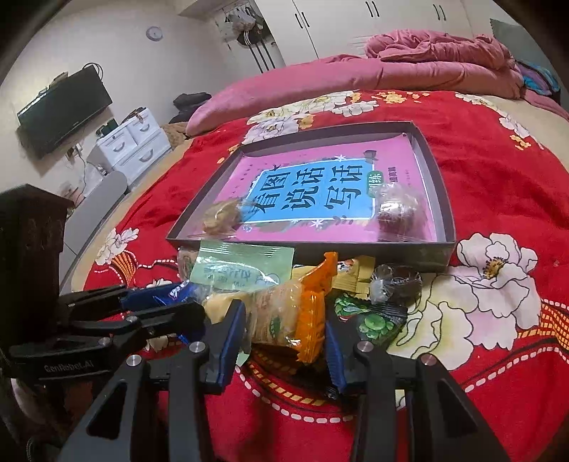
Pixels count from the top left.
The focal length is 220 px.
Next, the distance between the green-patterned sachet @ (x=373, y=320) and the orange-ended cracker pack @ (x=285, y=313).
5.3 cm
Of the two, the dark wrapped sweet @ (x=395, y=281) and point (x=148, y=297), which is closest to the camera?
the dark wrapped sweet @ (x=395, y=281)
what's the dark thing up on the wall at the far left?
It looks like a wall-mounted TV or monitor.
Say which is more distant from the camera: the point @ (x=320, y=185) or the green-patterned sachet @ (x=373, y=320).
the point @ (x=320, y=185)
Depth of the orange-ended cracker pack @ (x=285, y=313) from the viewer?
12.1 cm
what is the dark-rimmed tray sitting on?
It's on a red floral bedspread.
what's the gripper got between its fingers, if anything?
It's at a clear snack packet with an orange end, which sits between its black fingers.
